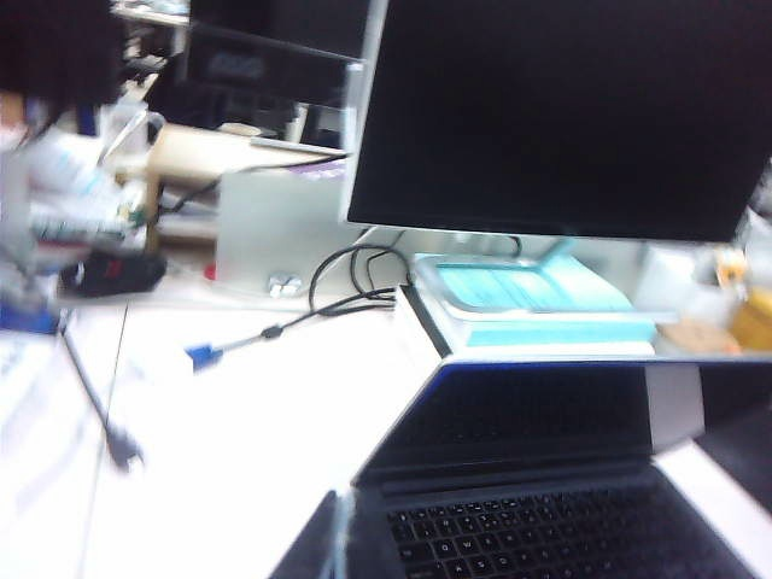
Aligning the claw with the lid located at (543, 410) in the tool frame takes 10.7 centimeters right and 17.2 centimeters down.
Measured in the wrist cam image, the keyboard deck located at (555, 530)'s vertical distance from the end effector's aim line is 31.2 centimeters down.
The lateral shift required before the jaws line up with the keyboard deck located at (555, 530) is 13.8 centimeters right.
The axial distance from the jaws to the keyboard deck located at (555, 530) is 23.7 centimeters.
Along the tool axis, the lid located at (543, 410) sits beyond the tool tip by 22.3 centimeters.
